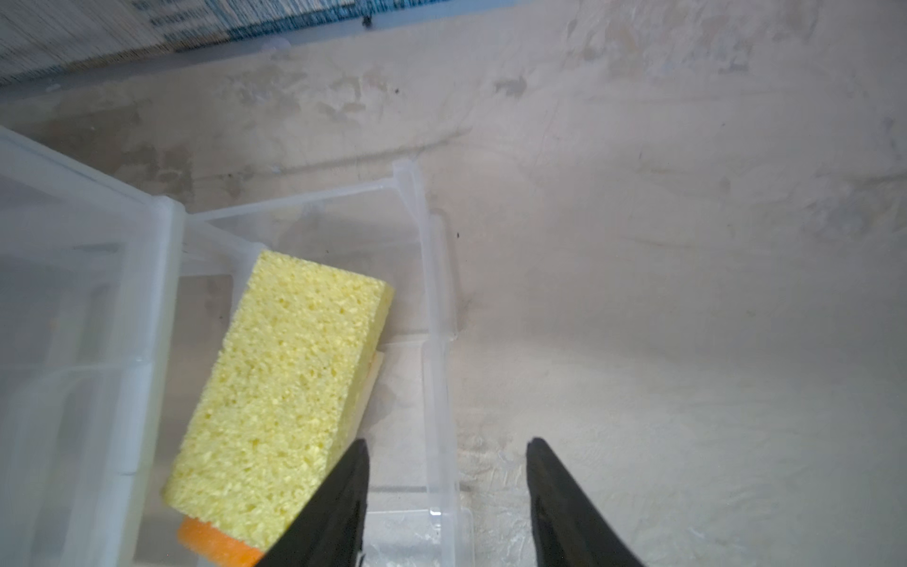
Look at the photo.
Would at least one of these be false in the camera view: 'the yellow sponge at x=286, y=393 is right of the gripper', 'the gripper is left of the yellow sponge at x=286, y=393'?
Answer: yes
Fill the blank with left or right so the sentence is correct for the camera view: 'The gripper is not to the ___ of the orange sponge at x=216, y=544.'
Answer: left
